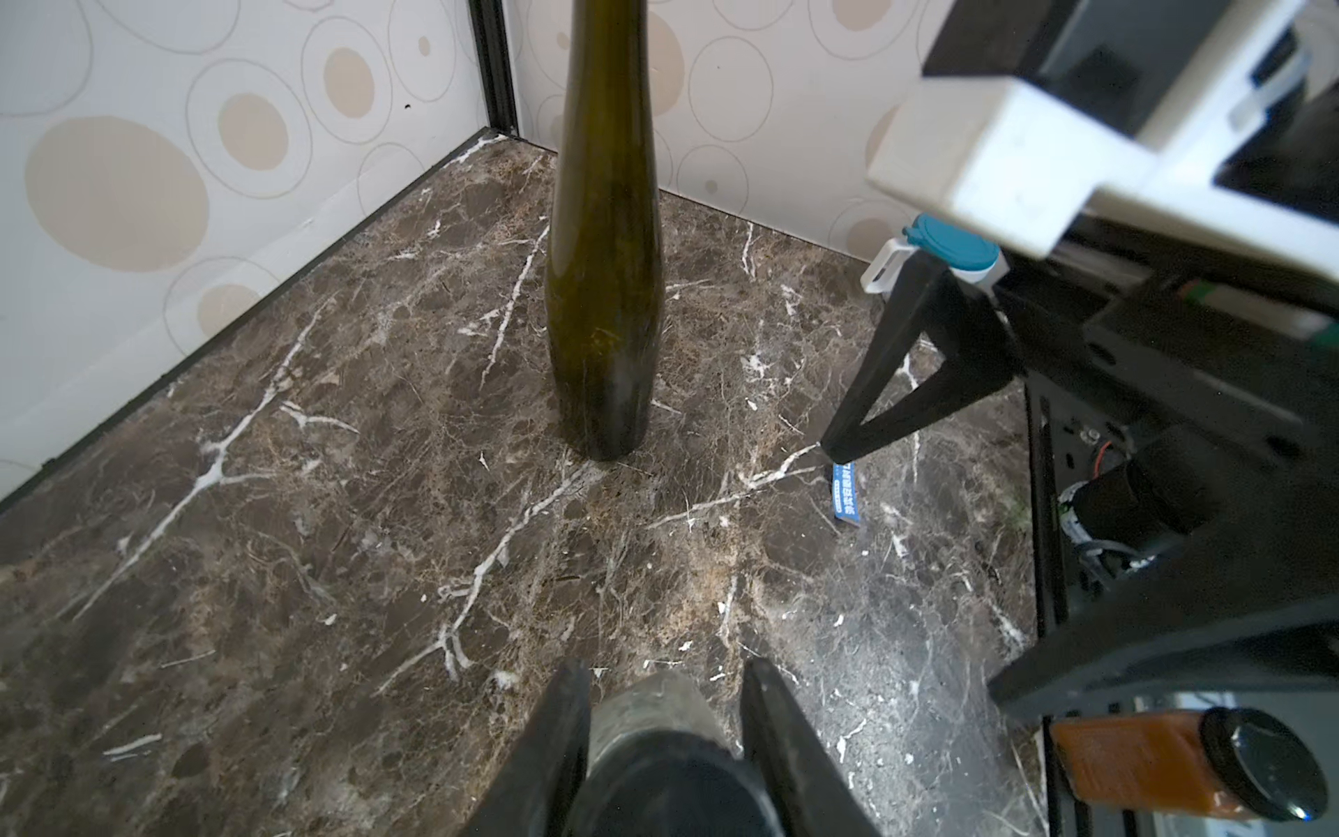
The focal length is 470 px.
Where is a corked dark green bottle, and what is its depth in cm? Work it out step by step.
Position in the image: (607, 283)
Edges: (551, 230), (659, 230)
Apparent size = 659 - 551 = 108 px
Physical size ≈ 5.6 cm
Depth = focal length · physical size / apparent size = 470 · 5.6 / 108 = 24.4 cm
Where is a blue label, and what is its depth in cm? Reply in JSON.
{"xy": [839, 510], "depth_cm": 38.2}
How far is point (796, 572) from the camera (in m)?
0.35
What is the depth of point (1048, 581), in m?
0.37
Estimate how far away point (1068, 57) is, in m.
0.07
